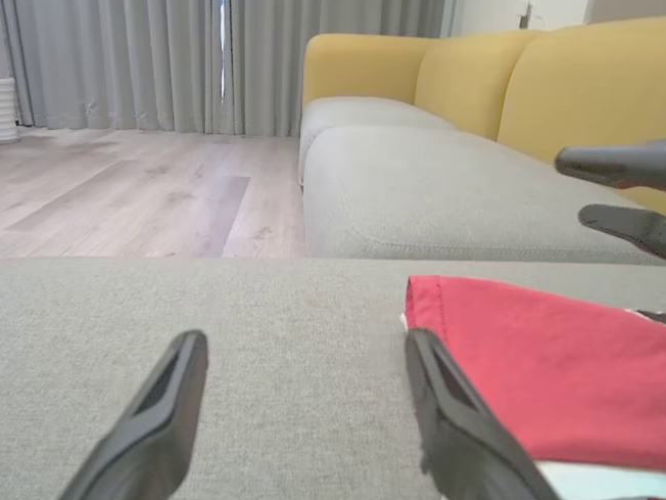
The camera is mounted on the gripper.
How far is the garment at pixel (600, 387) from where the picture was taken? approximately 9.6 inches
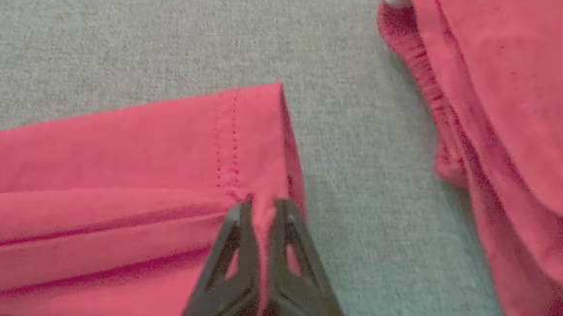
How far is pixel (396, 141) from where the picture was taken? approximately 6.6 inches
